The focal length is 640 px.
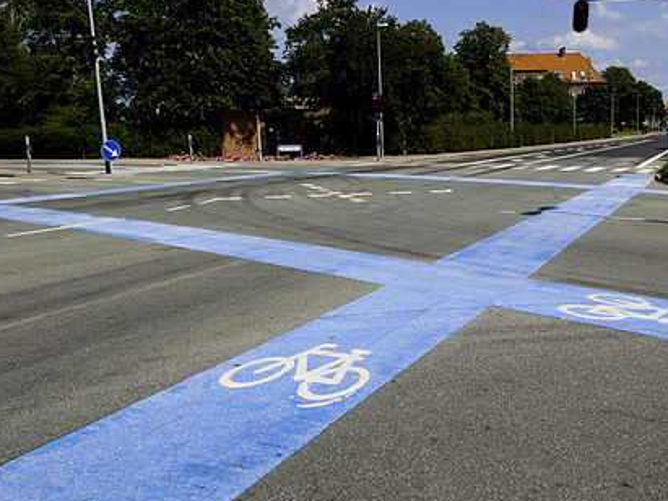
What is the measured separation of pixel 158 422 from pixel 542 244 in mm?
7002

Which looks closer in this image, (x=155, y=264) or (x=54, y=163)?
(x=155, y=264)

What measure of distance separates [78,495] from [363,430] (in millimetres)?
1494

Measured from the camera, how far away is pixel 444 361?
190 inches

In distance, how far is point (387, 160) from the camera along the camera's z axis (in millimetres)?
36391

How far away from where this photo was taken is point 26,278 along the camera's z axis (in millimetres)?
8148

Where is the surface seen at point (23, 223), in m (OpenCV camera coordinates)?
(-6.08, -0.56, 13.30)

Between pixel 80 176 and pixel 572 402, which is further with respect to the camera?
pixel 80 176

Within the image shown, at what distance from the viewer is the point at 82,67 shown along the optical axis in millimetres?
44371

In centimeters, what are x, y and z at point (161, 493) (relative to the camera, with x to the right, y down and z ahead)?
(-82, 117, 325)

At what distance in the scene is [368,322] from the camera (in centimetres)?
587

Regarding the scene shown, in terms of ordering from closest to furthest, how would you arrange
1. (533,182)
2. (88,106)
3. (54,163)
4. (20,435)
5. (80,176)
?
(20,435)
(533,182)
(80,176)
(54,163)
(88,106)

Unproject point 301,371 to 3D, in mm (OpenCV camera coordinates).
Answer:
(-220, 877, 4736)

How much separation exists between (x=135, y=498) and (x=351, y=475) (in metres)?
1.04

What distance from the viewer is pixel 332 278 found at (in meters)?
7.66

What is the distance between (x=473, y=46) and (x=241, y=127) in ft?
129

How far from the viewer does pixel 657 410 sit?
3.83 metres

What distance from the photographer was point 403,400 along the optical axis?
4150mm

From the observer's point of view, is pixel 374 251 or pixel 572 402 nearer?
pixel 572 402

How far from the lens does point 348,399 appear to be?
423 centimetres

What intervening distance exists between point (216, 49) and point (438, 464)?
38912 mm

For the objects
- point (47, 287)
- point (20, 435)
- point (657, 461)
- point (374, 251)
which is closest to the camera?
point (657, 461)

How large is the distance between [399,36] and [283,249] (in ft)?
104
